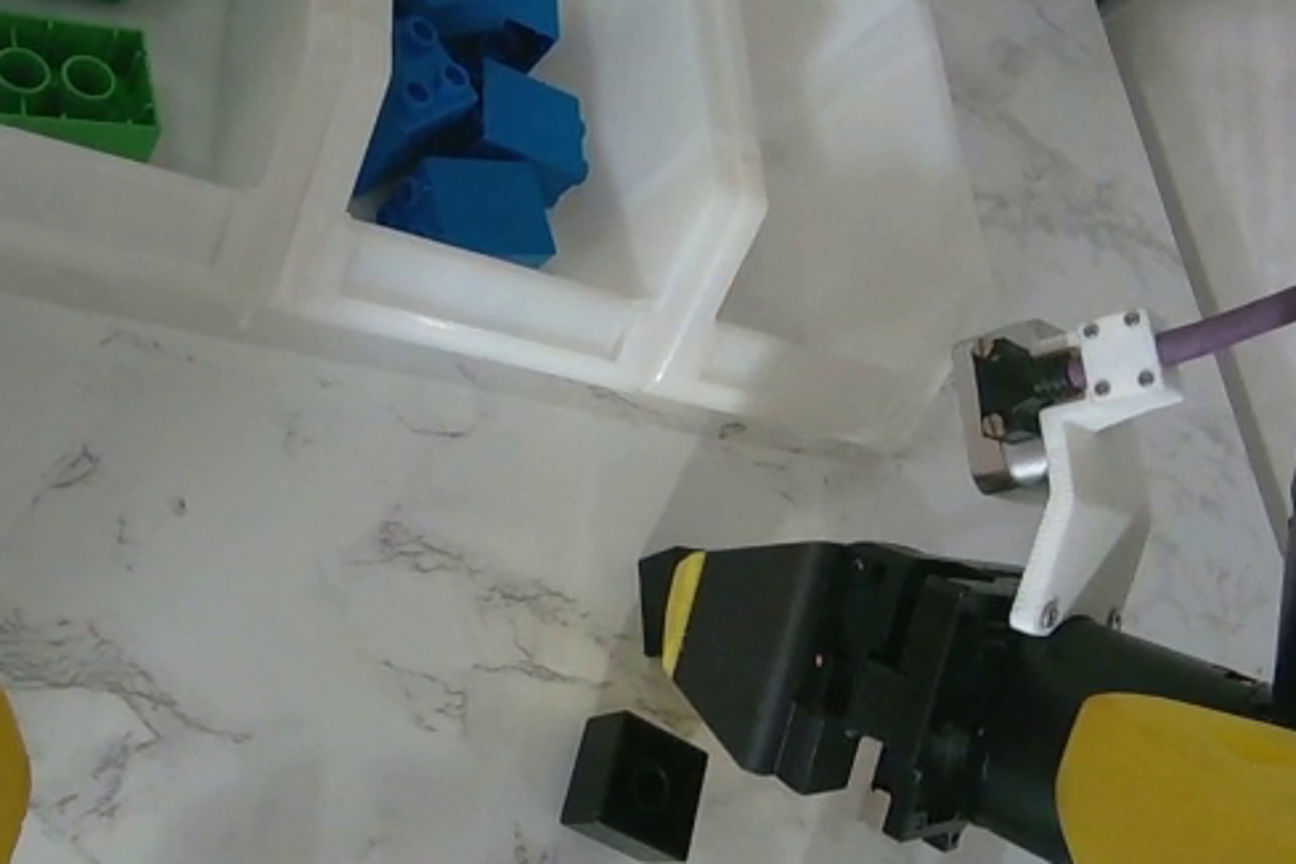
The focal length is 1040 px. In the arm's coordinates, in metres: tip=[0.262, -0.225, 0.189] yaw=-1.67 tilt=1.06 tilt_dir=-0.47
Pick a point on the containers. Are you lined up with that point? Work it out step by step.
Containers: at (483, 332)
Spot straight below the gripper: (108, 824)
Gap right in the picture ≈ 0.071 m
Gap up in the picture ≈ 0.133 m
Picture right, in the arm's axes = (cos(yaw), sin(yaw)) = (cos(-1.67), sin(-1.67)) = (-0.099, -0.995)
Picture up, in the arm's axes = (-sin(yaw), cos(yaw)) = (0.995, -0.099)
Move = gap right × picture right + gap up × picture up = 0.071 × (-0.099, -0.995) + 0.133 × (0.995, -0.099) = (0.125, -0.084) m
Goal = tip + move = (0.262, -0.225) + (0.125, -0.084) = (0.387, -0.309) m
Length of the move = √(0.125² + (-0.084)²) = 0.151 m
Lined up (within 0.02 m)? 0.151 ≥ 0.02, so no
